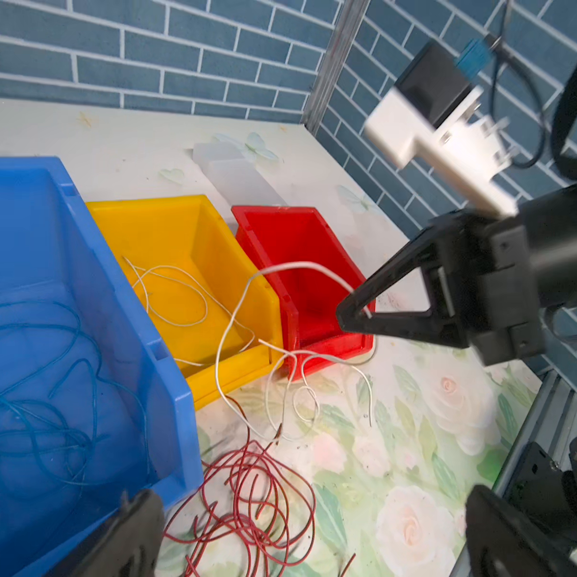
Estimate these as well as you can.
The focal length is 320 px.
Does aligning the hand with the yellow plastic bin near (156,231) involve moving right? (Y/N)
N
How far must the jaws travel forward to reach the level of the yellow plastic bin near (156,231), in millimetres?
254
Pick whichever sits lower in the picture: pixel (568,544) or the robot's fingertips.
pixel (568,544)
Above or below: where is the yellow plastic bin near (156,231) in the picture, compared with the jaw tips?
above
